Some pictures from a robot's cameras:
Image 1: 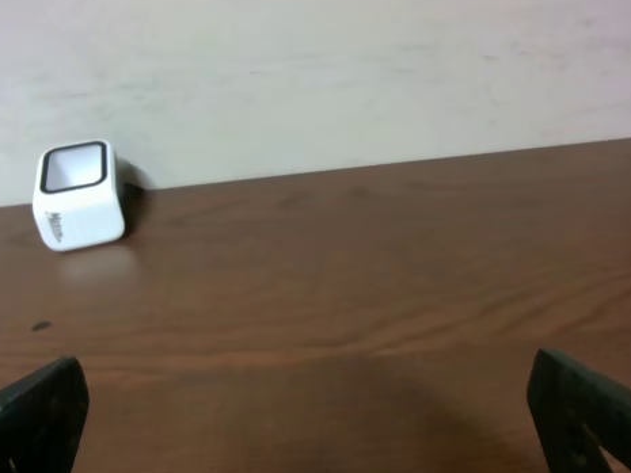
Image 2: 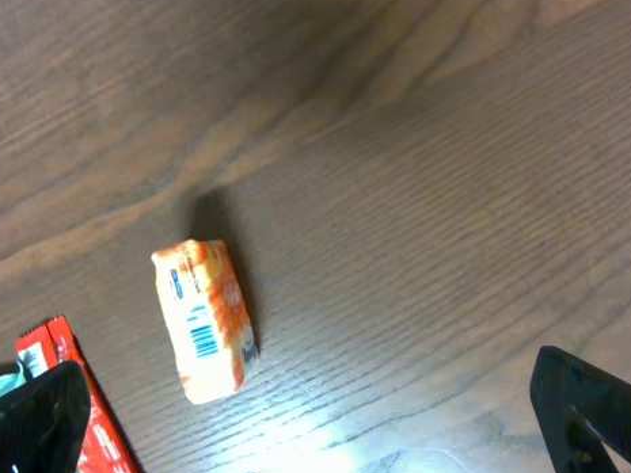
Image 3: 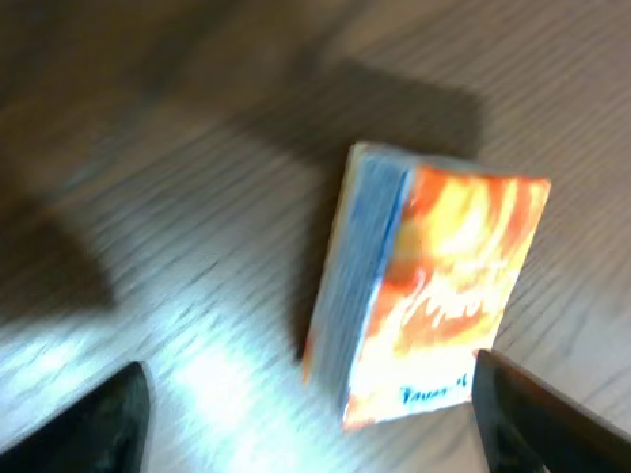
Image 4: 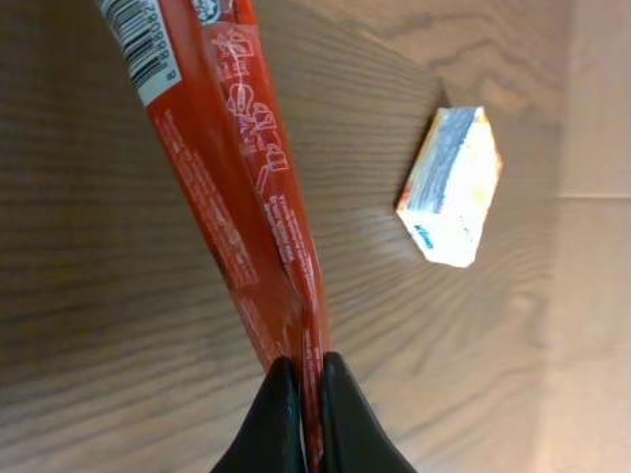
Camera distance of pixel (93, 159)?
4.4 inches
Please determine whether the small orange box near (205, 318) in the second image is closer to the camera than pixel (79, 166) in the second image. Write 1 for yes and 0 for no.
1
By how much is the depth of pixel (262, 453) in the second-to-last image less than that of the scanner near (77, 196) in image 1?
12.3 inches
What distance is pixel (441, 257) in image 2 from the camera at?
9.8 inches
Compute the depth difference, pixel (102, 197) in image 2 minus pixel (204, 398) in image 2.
2.2 inches
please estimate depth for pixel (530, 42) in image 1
21.5 inches
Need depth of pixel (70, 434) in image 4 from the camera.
4.5 inches
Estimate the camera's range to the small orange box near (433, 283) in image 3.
4.3 inches
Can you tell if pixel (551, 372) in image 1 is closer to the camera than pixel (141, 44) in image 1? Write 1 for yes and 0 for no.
1
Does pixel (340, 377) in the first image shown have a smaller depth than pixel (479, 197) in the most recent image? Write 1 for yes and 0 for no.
0
